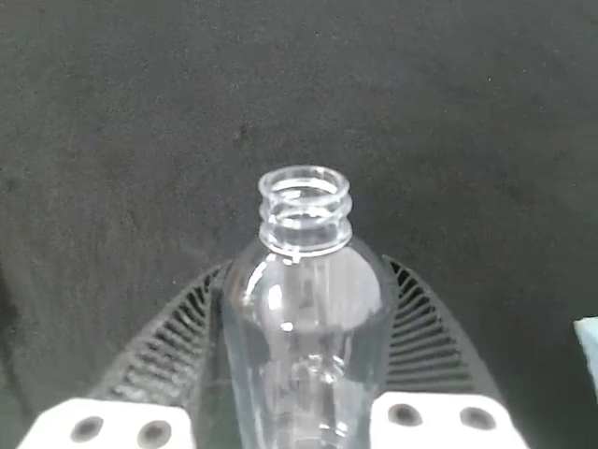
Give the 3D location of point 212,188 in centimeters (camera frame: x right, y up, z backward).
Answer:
(-4.4, 1.7, -23.1)

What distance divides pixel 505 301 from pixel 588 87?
129 millimetres

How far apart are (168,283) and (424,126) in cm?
16.1

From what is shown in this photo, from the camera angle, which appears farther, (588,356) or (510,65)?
(510,65)

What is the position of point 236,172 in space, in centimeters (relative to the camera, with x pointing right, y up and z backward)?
(-3.1, 2.6, -23.3)

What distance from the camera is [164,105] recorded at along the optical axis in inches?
9.62

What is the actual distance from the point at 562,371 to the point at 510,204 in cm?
8.4

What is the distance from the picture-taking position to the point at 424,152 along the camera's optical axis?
23.0cm

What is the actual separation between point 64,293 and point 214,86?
0.139 meters

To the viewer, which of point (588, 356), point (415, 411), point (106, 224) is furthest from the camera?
point (106, 224)

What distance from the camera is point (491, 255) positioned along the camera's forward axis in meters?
0.216

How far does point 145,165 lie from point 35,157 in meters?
0.063

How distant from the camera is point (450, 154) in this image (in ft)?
0.751

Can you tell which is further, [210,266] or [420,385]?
[210,266]

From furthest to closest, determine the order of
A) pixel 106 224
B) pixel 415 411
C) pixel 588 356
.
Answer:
pixel 106 224, pixel 588 356, pixel 415 411

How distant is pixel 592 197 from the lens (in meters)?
0.220

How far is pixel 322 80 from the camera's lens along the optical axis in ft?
0.796

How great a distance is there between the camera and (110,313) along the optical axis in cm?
21.8

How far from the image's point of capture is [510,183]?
0.224m

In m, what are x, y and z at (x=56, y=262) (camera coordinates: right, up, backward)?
(-0.126, -0.022, -0.226)

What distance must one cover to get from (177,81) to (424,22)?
0.483 ft

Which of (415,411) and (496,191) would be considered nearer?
(415,411)

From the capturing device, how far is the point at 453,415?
0.259ft
